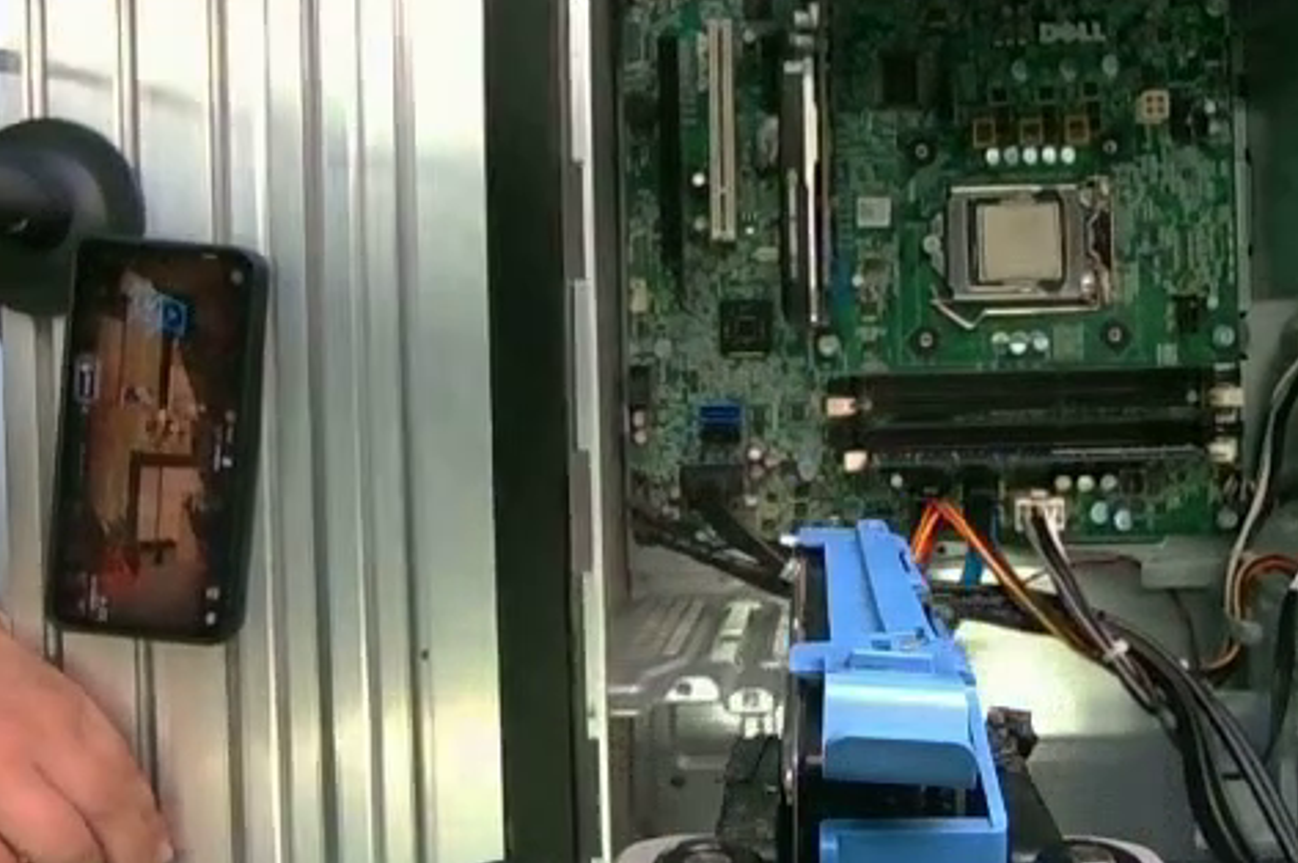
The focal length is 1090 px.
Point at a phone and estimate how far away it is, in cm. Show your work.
Position in the image: (166, 331)
Edge pixels: (142, 635), (174, 243)
Span in the image = √((174 - 142)² + (635 - 243)²) = 393 px
True span ≈ 16.4 cm
Depth = focal length × true span / span in the image = 1090 × 16.4 / 393 = 45.5 cm
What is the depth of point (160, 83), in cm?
45.9
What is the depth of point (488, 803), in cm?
45.5
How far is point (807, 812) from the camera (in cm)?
13.4
